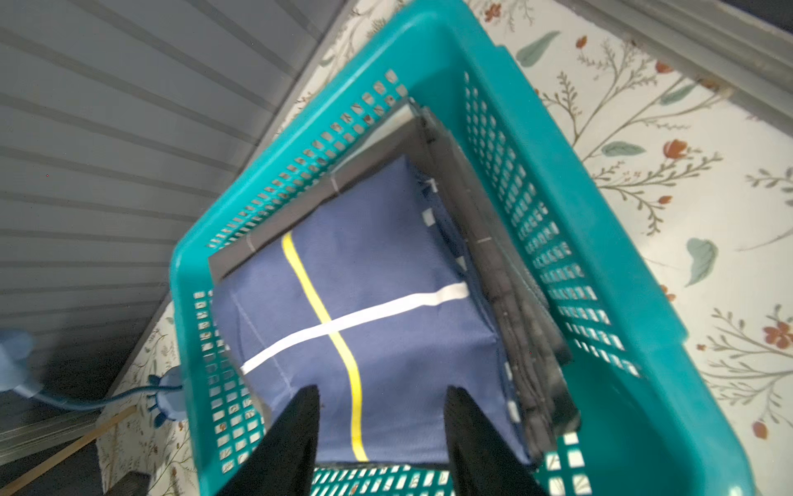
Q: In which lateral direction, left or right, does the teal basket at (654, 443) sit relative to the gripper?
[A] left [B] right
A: [B]
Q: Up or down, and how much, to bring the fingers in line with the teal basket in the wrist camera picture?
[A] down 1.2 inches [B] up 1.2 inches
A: [A]
